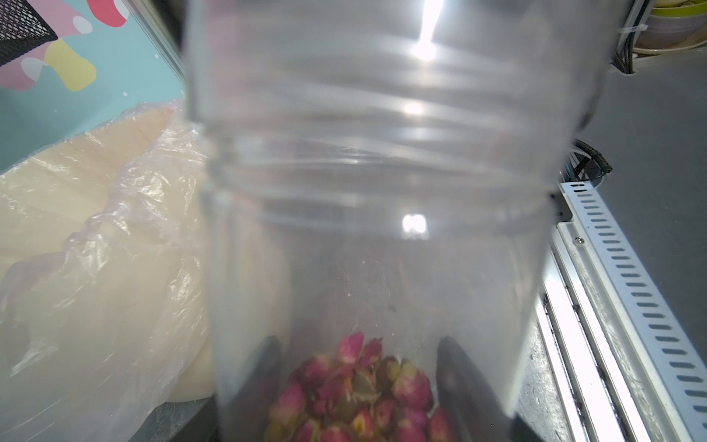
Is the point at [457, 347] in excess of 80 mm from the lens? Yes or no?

Yes

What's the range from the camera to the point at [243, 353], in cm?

16.6 cm

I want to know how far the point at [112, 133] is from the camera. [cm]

26.2 cm

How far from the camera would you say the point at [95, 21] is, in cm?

51.4 cm

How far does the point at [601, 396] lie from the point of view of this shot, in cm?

23.7 cm

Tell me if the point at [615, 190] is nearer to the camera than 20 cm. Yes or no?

No

